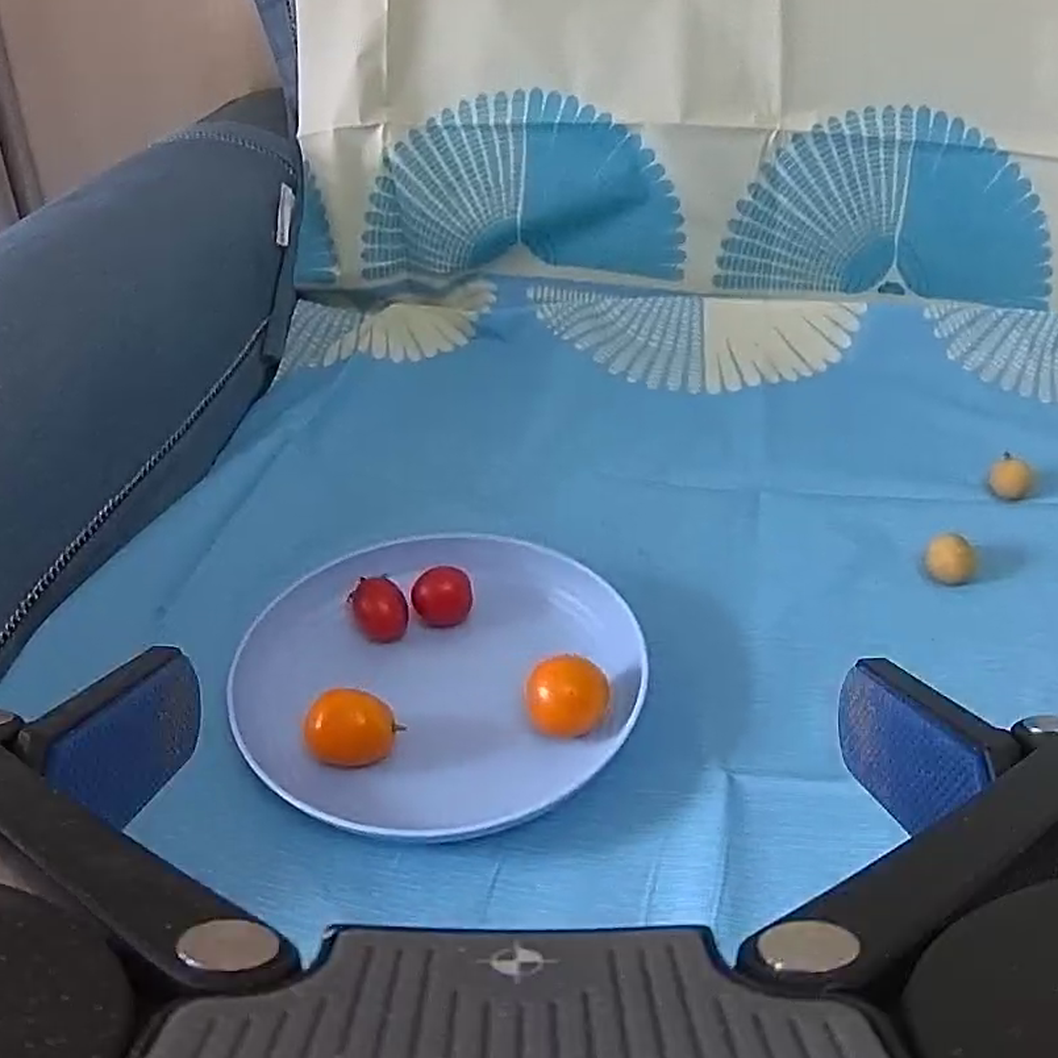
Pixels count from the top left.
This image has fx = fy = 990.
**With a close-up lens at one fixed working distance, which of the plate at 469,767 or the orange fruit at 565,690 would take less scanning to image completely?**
the orange fruit

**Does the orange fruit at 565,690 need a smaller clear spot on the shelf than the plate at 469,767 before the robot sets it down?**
yes

